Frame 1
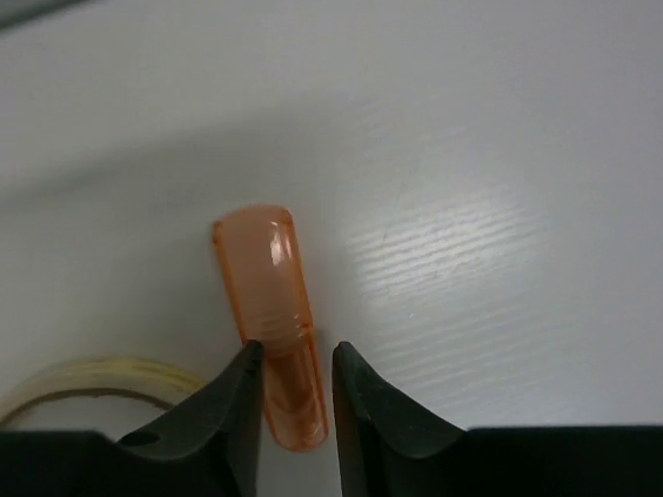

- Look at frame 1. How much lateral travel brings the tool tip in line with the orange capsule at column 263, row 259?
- left 0.4 in
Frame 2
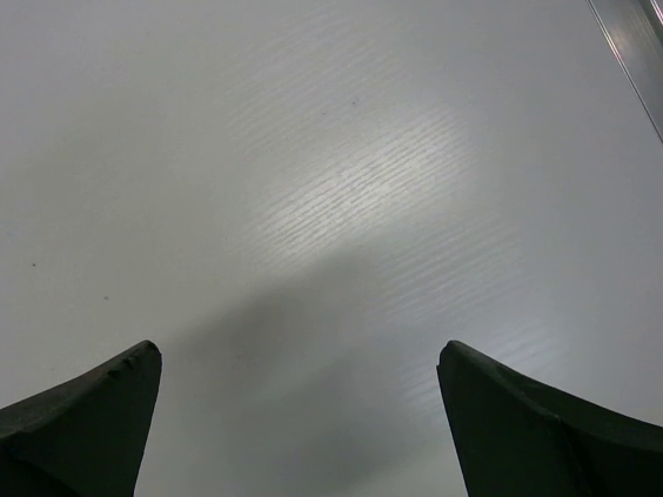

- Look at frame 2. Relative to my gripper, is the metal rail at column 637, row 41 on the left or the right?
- right
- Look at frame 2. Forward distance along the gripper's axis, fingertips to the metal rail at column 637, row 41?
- 7.0 in
